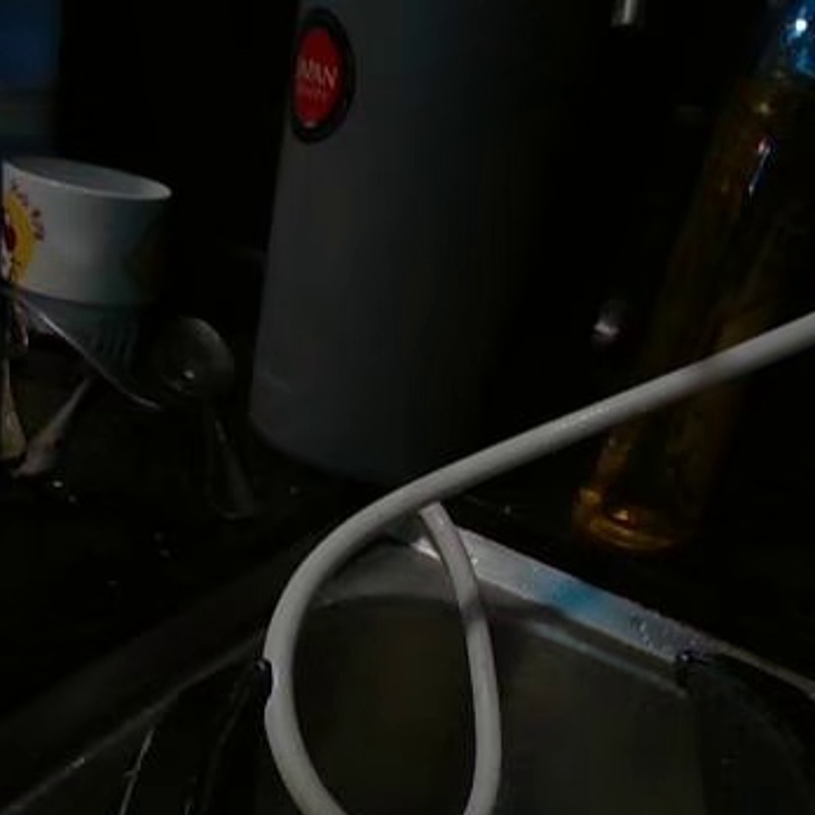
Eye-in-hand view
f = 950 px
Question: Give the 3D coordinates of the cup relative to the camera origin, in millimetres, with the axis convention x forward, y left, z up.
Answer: (466, 157, 158)

